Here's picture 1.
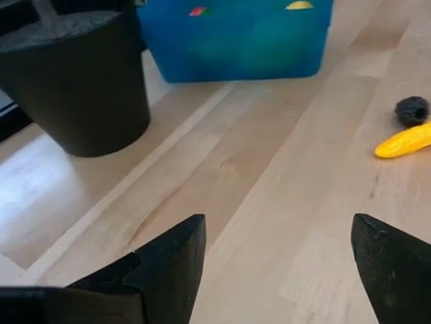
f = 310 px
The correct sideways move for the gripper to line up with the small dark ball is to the right.
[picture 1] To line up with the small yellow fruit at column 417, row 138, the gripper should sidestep right.
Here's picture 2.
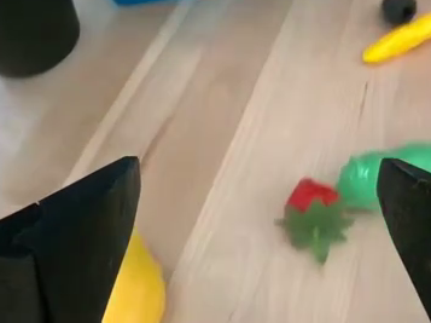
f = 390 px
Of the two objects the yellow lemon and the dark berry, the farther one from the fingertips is the dark berry.
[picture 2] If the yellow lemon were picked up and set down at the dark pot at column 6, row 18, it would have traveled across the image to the left.
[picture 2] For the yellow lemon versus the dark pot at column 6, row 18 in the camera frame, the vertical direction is down.
